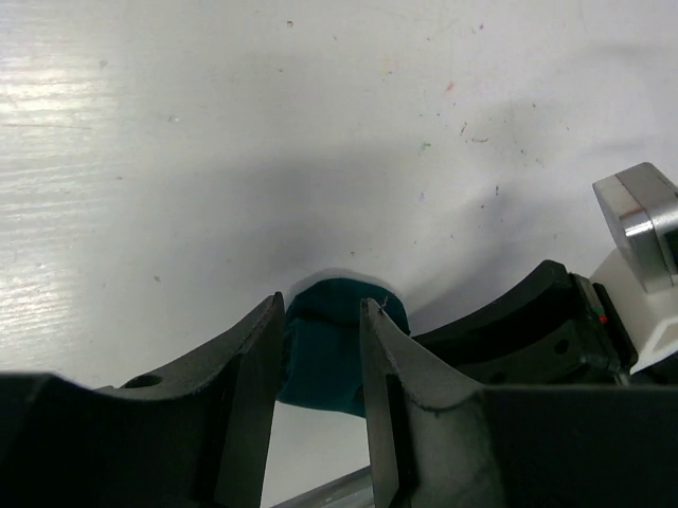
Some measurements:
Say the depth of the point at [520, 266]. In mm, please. Depth: 311 mm.
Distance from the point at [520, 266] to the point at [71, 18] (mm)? ~304 mm
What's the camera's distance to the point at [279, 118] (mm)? Its depth is about 212 mm.
